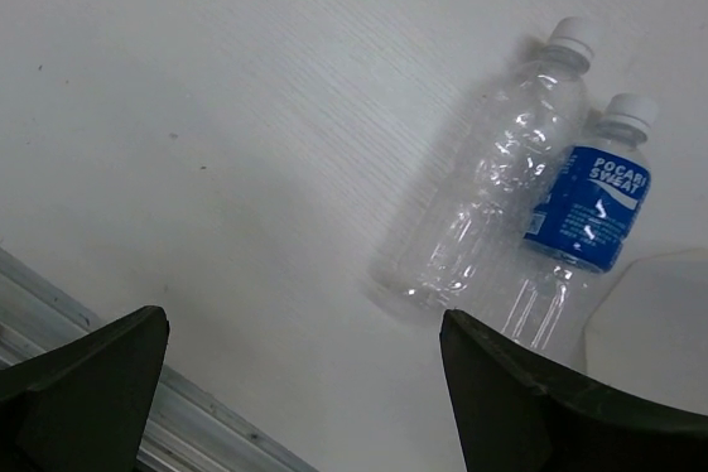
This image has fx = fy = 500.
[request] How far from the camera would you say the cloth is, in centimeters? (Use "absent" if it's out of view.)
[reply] absent
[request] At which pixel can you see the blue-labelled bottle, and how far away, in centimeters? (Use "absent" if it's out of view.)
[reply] (583, 216), 31.0 centimeters
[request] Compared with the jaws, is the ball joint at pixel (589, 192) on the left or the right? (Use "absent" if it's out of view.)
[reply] absent
